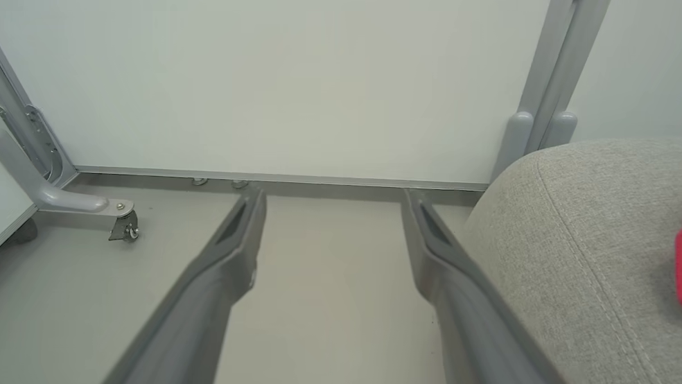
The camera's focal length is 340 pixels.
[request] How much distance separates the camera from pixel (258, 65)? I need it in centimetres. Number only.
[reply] 56.6
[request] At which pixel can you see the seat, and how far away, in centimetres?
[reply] (592, 256), 24.9 cm
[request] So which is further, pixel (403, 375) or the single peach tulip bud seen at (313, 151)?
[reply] No single peach tulip bud in view
